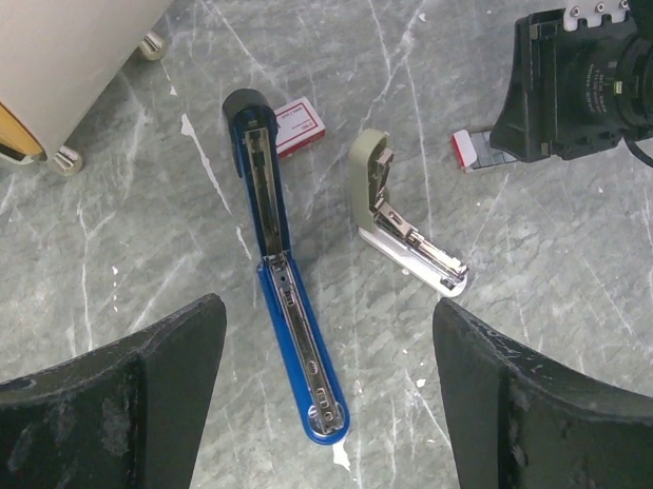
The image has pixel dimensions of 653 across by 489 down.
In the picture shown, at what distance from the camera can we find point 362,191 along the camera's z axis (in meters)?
0.329

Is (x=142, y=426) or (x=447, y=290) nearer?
(x=142, y=426)

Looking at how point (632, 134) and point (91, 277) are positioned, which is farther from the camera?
point (91, 277)

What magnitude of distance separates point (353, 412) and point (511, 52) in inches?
15.46

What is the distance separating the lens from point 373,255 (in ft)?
1.303

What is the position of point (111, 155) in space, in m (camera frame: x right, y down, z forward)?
(-0.180, -0.075, 0.390)

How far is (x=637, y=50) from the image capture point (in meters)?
0.251

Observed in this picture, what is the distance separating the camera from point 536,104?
12.55 inches

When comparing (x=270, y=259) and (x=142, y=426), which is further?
(x=270, y=259)

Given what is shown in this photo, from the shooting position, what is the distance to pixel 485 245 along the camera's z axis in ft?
1.354

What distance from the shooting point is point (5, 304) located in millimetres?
352

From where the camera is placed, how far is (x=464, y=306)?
1.299ft

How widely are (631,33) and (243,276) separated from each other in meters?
0.316

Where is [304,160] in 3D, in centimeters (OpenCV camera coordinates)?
(-1.9, -7.5, 41.0)

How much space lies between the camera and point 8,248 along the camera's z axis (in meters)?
0.362

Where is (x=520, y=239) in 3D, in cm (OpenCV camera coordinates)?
(18.2, -0.4, 41.8)

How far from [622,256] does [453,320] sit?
40.0 centimetres

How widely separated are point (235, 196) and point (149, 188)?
0.071 meters

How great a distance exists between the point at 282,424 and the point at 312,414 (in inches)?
1.04

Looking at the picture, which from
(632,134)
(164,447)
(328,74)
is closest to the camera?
(164,447)

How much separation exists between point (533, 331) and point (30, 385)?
40.1 centimetres

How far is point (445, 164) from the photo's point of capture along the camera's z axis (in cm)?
42.7

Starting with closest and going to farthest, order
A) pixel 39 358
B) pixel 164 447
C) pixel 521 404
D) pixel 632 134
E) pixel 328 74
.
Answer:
pixel 521 404, pixel 164 447, pixel 632 134, pixel 39 358, pixel 328 74
